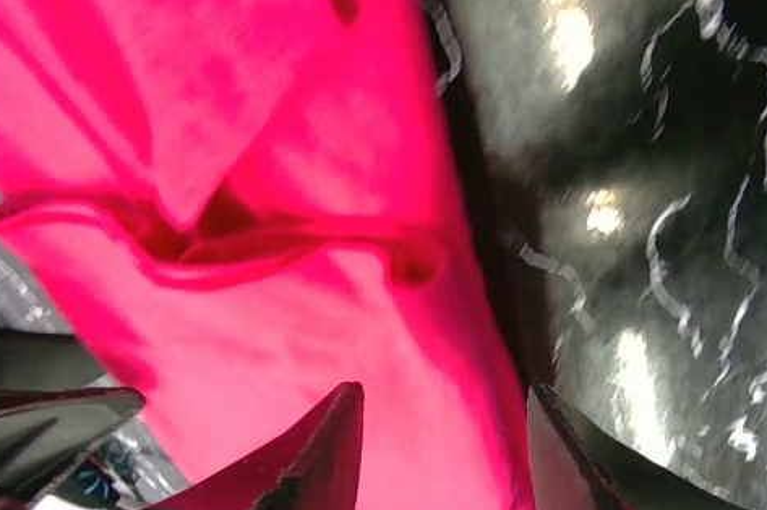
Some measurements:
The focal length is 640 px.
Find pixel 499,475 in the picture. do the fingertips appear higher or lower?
The fingertips are higher in the picture.
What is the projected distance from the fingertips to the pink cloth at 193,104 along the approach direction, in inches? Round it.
Still 2 in.
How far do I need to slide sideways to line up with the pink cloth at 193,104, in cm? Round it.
Best guess: 6 cm left.
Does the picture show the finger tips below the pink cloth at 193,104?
Yes.
